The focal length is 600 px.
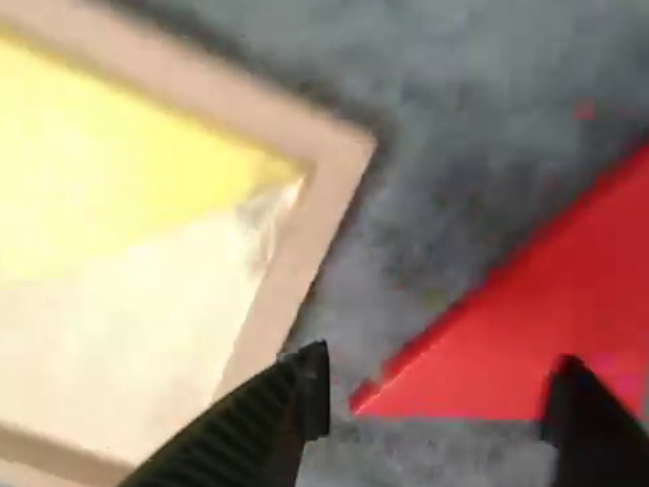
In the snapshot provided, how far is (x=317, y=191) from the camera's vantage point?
0.400 feet

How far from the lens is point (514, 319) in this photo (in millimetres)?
133

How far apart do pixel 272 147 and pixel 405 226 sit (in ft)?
0.11

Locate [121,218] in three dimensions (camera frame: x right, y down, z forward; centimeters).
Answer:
(-4.2, -0.5, 12.9)

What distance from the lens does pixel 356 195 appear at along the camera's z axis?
130 mm

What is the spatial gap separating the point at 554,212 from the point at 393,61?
0.05 m

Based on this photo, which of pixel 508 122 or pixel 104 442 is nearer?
pixel 508 122

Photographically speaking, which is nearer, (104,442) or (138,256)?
(138,256)

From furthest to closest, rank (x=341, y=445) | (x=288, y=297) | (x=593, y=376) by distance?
(x=341, y=445) > (x=288, y=297) > (x=593, y=376)

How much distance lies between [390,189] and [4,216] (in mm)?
81

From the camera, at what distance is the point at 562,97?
0.12 meters

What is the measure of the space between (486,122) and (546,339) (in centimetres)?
5.2

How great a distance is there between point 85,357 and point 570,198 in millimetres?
120

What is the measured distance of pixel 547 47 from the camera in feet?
0.37

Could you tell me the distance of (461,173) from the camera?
12.5cm

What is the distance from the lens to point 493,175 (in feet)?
0.41

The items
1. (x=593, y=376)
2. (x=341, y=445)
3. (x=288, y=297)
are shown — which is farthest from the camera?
(x=341, y=445)

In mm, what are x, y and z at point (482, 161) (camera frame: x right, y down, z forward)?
(33, -17, 124)

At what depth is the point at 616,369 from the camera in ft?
0.45

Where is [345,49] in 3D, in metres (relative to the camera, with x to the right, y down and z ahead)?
(0.004, -0.037, 0.117)

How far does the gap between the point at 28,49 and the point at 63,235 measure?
38 millimetres

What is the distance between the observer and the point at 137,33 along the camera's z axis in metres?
0.11

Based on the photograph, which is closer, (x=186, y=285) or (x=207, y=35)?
(x=207, y=35)
